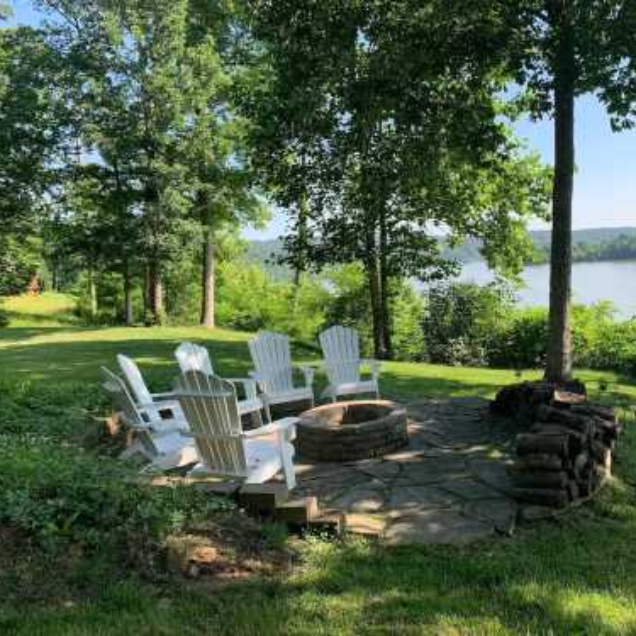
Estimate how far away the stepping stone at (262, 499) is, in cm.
320.3
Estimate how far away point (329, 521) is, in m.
3.184
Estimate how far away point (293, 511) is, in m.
3.164
